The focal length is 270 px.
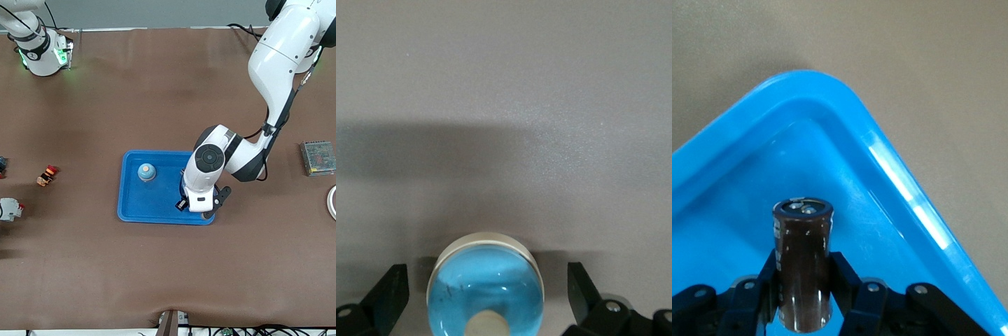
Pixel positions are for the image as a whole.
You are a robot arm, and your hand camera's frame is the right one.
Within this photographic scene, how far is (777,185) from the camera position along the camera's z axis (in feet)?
0.543

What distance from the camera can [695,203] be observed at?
0.525ft

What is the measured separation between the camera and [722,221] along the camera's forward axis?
16.4cm

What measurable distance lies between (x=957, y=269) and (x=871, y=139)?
93mm

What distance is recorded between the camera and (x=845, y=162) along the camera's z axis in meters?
0.169

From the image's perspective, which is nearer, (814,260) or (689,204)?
(814,260)

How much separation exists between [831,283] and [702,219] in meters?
0.089

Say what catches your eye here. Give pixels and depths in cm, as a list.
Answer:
- tray floor [724,210]: 16.3 cm
- dark brown electrolytic capacitor [801,227]: 11.8 cm

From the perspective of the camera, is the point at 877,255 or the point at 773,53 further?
the point at 877,255

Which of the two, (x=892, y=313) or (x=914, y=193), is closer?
(x=892, y=313)

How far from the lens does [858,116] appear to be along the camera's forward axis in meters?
0.138

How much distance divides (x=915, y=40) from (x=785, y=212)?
0.415 ft

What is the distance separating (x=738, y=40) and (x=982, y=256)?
21.7 centimetres

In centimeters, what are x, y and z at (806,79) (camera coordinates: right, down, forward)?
(-1.6, -4.3, 13.0)

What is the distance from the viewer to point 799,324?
5.04 inches

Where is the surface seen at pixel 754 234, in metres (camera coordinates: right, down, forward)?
(-0.054, 0.043, 0.169)

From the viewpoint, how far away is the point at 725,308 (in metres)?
0.105

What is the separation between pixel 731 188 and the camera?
16.2 centimetres
